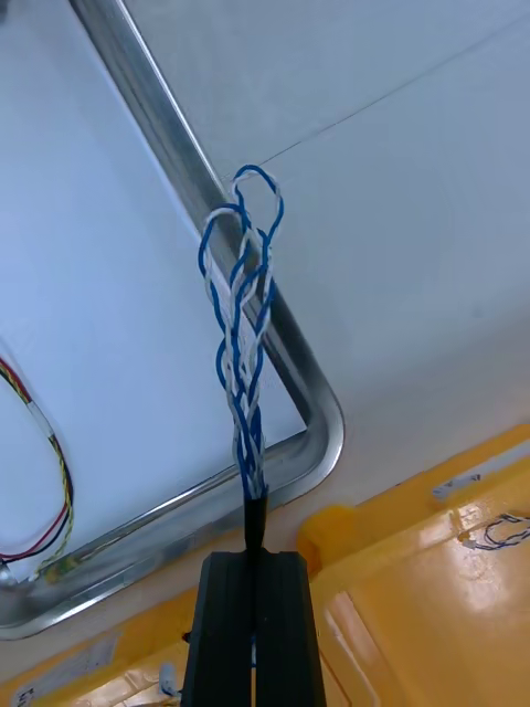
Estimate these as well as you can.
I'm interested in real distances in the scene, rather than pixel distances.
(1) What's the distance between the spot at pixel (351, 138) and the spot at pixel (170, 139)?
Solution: 10.3 cm
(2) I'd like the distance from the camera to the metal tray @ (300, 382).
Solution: 24.7 cm
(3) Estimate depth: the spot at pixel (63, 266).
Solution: 25.0 cm
